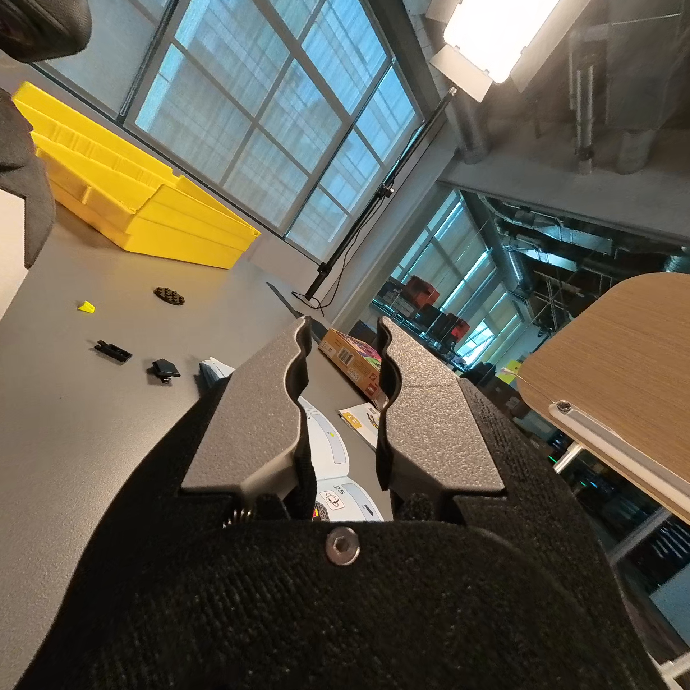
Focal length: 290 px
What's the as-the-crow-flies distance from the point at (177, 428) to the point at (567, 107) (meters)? 3.68 metres.
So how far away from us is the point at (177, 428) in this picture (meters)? 0.08 metres.
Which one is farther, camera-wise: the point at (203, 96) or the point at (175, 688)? The point at (203, 96).
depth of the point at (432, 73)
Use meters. 2.51 metres.
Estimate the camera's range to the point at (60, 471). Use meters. 0.13 metres.
